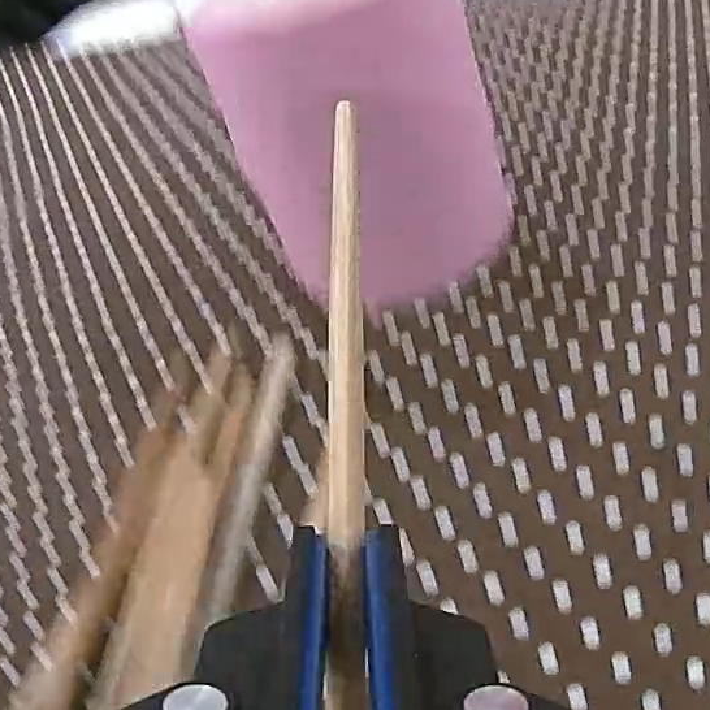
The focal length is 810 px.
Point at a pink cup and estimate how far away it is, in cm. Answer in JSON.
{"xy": [321, 9], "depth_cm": 18.7}
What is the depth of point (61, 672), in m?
0.196
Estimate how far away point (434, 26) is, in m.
0.205
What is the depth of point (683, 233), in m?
0.236
